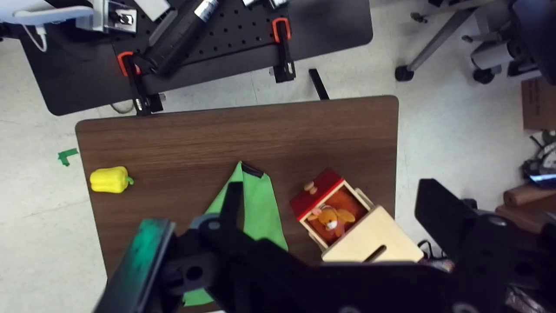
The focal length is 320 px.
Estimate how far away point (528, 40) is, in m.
0.75
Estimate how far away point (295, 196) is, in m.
0.67
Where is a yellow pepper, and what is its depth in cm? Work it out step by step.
Location: (110, 179)
Edge pixels: (109, 167), (113, 193)
Size in pixels = √((113 − 109)² + (193 − 167)²) = 26 px
Actual size ≈ 4.9 cm
Depth = focal length × actual size / size in pixels = 320 × 4.9 / 26 = 60.3 cm
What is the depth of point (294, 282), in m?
0.08
